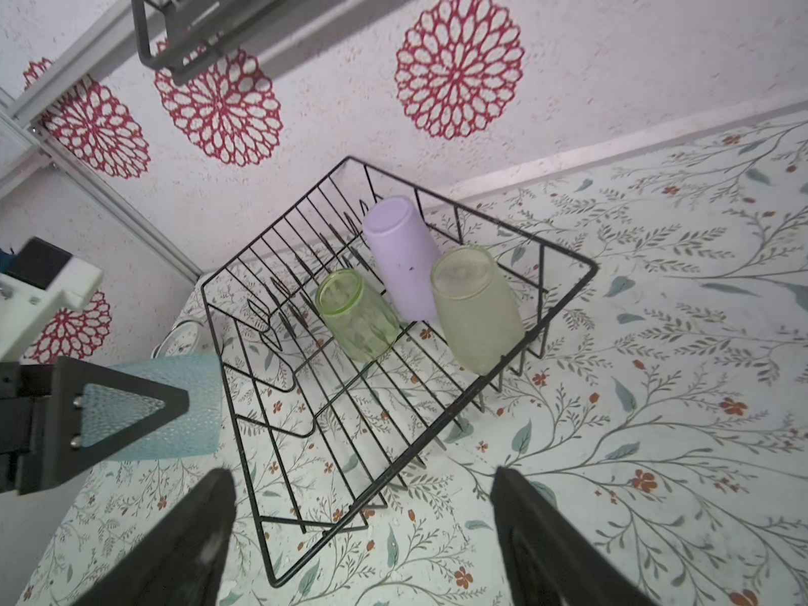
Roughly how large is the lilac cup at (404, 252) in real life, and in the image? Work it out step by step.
Real span: about 14.7 cm
Edge pixels: (380, 201), (435, 318)
Span in pixels = sqrt((435 - 380)^2 + (318 - 201)^2) = 129 px
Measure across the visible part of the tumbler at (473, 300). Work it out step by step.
Real span: about 11.1 cm
Edge pixels: (454, 250), (497, 363)
Span in pixels = sqrt((497 - 454)^2 + (363 - 250)^2) = 121 px
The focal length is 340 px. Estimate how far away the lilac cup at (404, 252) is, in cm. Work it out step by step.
Depth = focal length * real span / span in pixels = 340 * 14.7 / 129 = 38.7 cm
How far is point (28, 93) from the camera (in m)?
0.56
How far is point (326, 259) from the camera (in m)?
0.64
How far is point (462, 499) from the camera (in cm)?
31.9
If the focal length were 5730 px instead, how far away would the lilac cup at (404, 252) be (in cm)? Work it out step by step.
Depth = focal length * real span / span in pixels = 5730 * 14.7 / 129 = 653.0 cm
